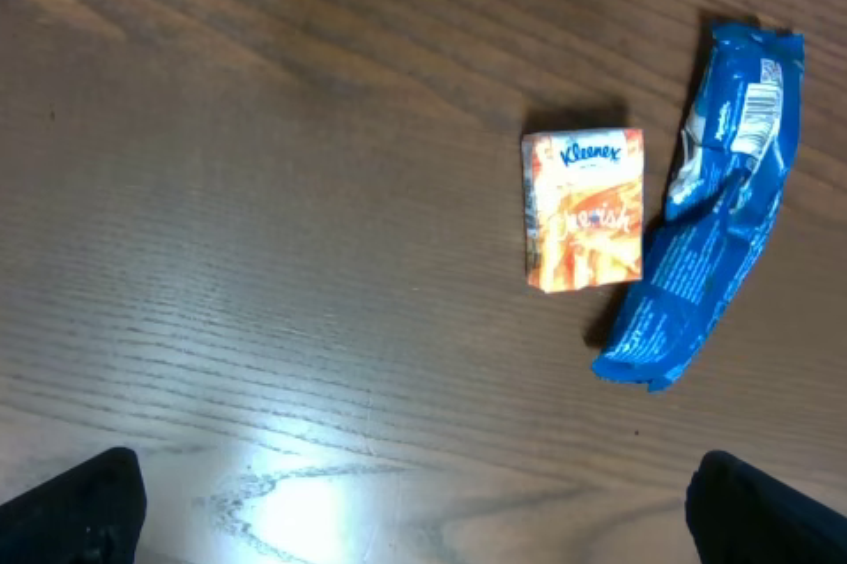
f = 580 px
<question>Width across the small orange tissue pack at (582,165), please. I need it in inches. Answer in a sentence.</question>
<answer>To fit around the small orange tissue pack at (582,165), the fingers should spread 2.2 inches.</answer>
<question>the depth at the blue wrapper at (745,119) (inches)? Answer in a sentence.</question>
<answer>From the lens, the blue wrapper at (745,119) is about 10.7 inches away.</answer>
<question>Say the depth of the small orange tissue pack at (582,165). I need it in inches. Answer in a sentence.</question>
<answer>The distance between the lens and the small orange tissue pack at (582,165) is 10.3 inches.</answer>
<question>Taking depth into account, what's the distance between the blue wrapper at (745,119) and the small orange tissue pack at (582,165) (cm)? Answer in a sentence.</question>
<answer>The distance of the blue wrapper at (745,119) from the small orange tissue pack at (582,165) is about 8.6 centimetres.</answer>
